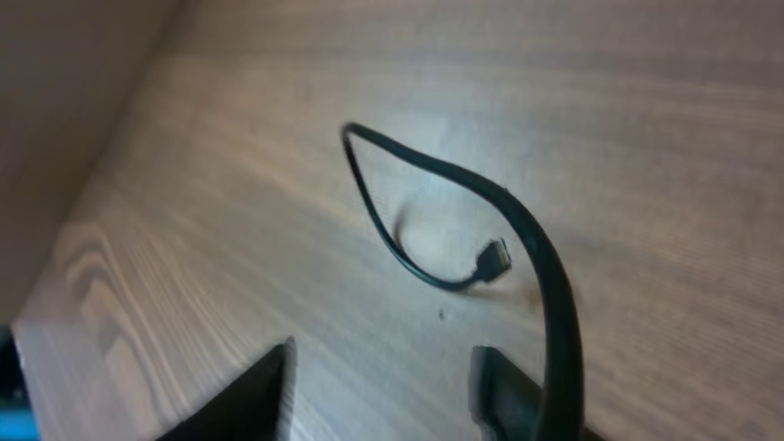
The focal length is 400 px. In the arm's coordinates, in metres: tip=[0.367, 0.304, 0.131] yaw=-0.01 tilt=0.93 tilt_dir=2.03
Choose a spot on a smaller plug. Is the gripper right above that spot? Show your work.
Smaller plug: at (494, 261)
Going straight down, the gripper lands at: (528, 370)
Offset right in the image ≈ -0.013 m
Offset up in the image ≈ 0.060 m
Image right, in the arm's axes = (cos(yaw), sin(yaw)) = (cos(-0.01), sin(-0.01)) = (1.000, -0.010)
Image up, in the arm's axes = (-sin(yaw), cos(yaw)) = (0.010, 1.000)
Move = offset right * image right + offset up * image up = -0.013 * (1.000, -0.010) + 0.060 * (0.010, 1.000) = (-0.012, 0.060) m
Target = tip + move = (0.367, 0.304) + (-0.012, 0.060) = (0.355, 0.364) m
Distance to move = sqrt((-0.012)^2 + 0.060^2) = 0.061 m
Lined up (within 0.02 m)? 0.061 >= 0.02, so no
